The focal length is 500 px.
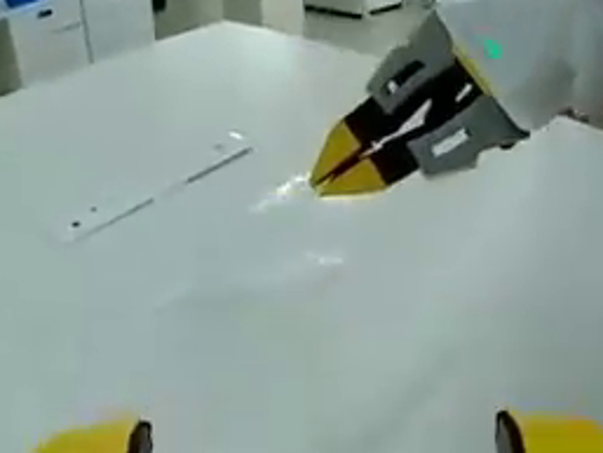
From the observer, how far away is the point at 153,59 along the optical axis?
1.020 metres

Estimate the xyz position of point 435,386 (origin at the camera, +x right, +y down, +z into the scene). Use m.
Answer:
(0.105, 0.128, 0.371)

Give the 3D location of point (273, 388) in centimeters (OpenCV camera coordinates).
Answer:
(-2.3, 12.7, 37.6)

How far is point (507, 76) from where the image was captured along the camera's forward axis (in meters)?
0.171

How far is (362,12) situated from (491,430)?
415.3 centimetres

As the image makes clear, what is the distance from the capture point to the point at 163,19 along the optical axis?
3.387m

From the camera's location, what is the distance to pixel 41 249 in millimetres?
507

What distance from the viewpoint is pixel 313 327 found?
427 millimetres

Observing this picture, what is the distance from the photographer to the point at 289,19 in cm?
310.8

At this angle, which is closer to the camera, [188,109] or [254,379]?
[254,379]

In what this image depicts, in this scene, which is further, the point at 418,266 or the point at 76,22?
the point at 76,22

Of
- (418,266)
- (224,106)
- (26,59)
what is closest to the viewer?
(418,266)

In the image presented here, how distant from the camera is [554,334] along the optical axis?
40.3cm

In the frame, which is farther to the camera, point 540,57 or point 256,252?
point 256,252

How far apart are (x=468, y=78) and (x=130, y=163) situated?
528 millimetres

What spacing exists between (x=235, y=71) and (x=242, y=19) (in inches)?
91.26

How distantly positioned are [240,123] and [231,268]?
1.072ft

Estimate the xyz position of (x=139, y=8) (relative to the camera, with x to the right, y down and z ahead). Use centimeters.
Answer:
(-85.6, -112.3, 231.5)

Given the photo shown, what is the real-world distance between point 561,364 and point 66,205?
0.574 meters

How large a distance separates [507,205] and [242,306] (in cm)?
33.8

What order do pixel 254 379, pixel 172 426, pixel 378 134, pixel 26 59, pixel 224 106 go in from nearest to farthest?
pixel 378 134 → pixel 172 426 → pixel 254 379 → pixel 224 106 → pixel 26 59

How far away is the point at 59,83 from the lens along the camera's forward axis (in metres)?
0.935

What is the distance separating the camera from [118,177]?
2.064ft
